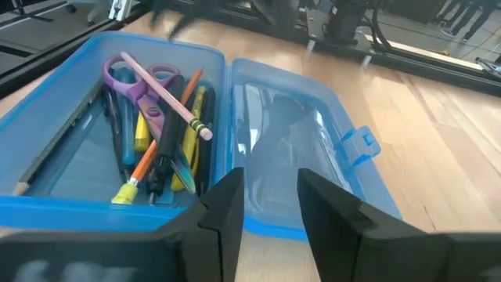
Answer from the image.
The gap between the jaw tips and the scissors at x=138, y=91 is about 17 cm.
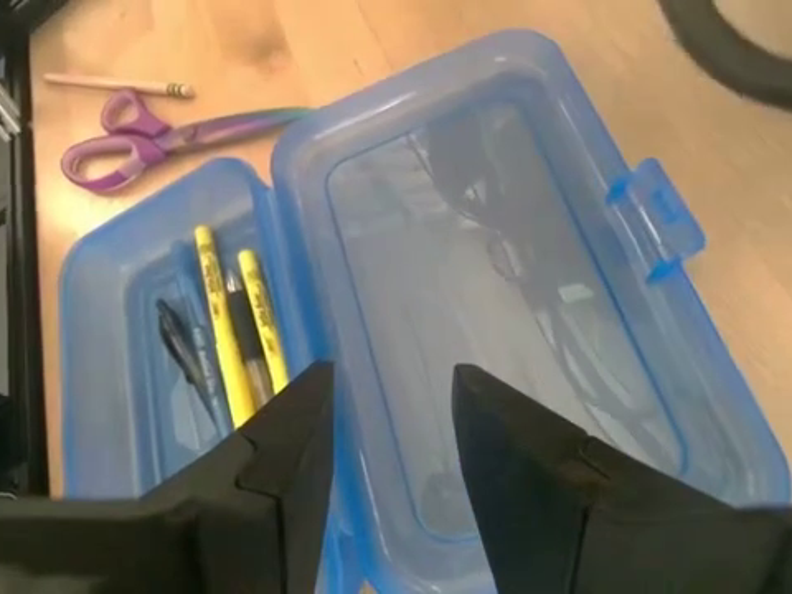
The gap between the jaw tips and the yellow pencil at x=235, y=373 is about 17 cm.
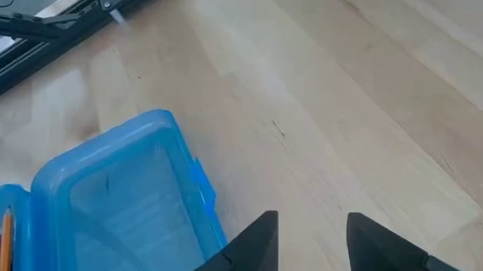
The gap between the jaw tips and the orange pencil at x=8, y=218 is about 29 cm.
